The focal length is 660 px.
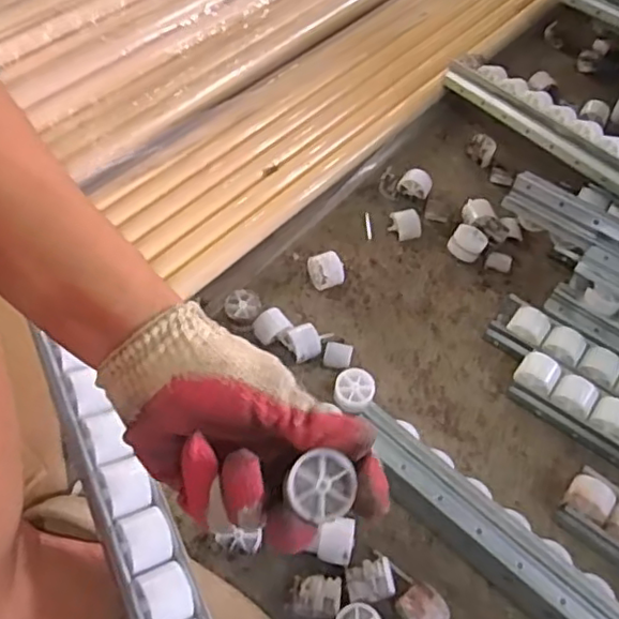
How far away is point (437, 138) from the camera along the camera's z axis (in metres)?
0.807

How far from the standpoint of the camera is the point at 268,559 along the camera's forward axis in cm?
53.0

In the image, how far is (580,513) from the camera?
0.525m

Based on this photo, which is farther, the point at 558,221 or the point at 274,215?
the point at 274,215

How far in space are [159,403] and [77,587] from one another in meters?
0.166

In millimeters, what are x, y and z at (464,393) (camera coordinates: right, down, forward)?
(145, 78, 619)

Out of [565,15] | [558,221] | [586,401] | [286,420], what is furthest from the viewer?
[565,15]

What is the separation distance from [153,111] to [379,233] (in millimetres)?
291

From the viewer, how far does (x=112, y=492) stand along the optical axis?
0.426 meters

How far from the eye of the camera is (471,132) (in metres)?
0.805

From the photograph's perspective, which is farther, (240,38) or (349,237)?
(240,38)

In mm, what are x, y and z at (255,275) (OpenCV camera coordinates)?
(-56, -36, 684)

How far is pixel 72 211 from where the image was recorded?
1.142ft

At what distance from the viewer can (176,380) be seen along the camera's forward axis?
0.340m

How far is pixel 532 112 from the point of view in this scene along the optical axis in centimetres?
73.9

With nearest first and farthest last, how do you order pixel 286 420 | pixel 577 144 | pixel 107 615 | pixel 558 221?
pixel 286 420, pixel 107 615, pixel 558 221, pixel 577 144

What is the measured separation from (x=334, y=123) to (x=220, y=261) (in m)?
0.239

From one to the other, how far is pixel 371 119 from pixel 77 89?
342 mm

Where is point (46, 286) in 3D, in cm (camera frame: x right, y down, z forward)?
(-13.8, -1.3, 34.8)

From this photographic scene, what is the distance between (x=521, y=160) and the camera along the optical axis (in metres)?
0.754

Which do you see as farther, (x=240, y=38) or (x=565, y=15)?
(x=565, y=15)

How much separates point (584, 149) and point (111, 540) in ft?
1.958

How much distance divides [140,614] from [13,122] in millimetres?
288
